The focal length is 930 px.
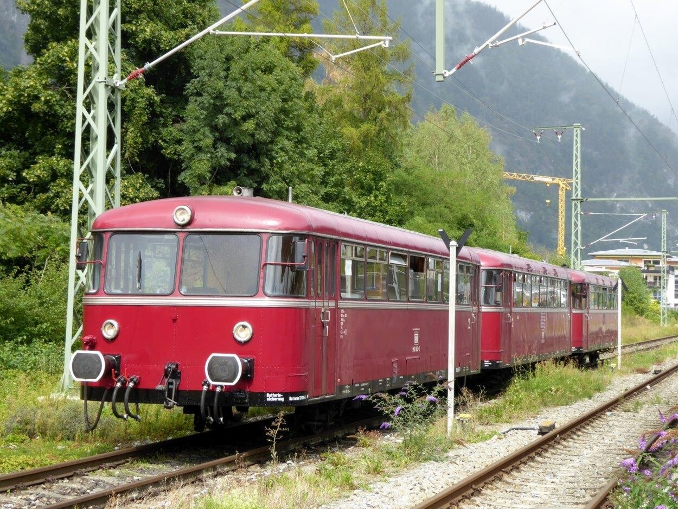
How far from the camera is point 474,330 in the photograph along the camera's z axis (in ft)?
63.4

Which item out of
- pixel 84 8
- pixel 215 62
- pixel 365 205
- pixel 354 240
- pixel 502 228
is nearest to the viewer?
pixel 354 240

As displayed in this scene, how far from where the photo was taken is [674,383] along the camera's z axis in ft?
84.4

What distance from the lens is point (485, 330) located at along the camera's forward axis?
69.7ft

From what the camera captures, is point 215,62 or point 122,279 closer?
point 122,279

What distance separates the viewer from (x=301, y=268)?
11000 mm

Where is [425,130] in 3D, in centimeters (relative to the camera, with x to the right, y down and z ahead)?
(562, -806, 6062)

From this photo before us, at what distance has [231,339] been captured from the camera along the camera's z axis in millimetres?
10938

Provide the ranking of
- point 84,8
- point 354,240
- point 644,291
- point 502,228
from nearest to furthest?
point 354,240 < point 84,8 < point 502,228 < point 644,291

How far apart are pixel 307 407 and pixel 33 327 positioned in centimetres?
839

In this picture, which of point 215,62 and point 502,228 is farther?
point 502,228

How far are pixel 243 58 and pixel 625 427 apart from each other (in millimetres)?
19267

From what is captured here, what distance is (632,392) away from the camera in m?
21.8

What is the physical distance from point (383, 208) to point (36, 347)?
23350 mm

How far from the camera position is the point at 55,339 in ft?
64.1

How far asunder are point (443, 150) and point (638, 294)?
1957 centimetres

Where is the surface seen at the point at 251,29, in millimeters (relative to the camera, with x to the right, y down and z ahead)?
(-4044, -10405, 43062)

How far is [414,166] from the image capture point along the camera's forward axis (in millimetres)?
45969

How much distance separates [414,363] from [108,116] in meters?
6.68

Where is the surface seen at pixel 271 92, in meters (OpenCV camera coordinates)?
(-2.35, -5.63, 32.44)

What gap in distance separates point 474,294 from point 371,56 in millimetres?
29362

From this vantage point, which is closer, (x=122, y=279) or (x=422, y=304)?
(x=122, y=279)

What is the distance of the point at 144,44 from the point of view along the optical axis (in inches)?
1198
